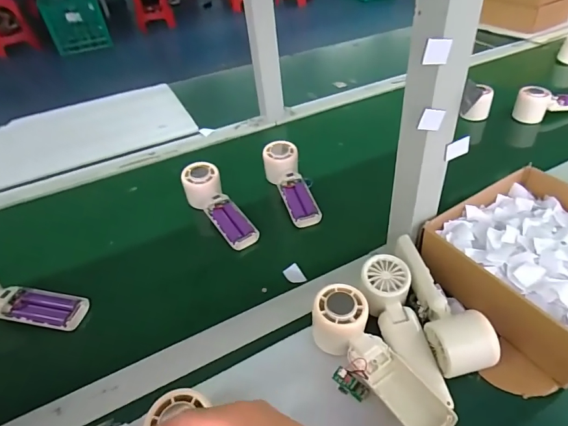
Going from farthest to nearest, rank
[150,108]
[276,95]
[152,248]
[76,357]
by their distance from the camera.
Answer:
[150,108], [276,95], [152,248], [76,357]

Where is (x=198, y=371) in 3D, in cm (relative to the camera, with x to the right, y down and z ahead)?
(-9.0, 16.8, 42.2)

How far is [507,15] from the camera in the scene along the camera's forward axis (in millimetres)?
1107

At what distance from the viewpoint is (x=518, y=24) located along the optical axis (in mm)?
1093

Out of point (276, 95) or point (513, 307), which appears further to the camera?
point (276, 95)

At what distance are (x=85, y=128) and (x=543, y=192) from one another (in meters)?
0.97

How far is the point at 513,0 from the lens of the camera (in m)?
1.07

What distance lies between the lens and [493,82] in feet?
3.49

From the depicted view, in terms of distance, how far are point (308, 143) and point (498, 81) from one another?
66.3 cm

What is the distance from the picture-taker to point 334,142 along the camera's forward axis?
766 millimetres

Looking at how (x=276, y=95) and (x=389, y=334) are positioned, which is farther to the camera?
(x=276, y=95)

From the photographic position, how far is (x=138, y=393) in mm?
414

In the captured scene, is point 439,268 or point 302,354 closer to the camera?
point 302,354

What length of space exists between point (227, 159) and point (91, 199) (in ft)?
0.89

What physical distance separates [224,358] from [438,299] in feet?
0.78

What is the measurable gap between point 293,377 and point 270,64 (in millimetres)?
563

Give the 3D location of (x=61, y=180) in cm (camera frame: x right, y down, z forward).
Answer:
(-39.9, -5.8, 73.3)

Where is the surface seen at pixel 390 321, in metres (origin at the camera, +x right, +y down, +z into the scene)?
(0.113, 0.114, 0.407)

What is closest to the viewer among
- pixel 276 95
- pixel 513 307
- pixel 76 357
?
pixel 513 307

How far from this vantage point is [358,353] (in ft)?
1.25

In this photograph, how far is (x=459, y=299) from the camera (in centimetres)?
45.0

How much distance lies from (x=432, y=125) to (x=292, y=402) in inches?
12.09

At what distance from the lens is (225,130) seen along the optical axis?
815mm
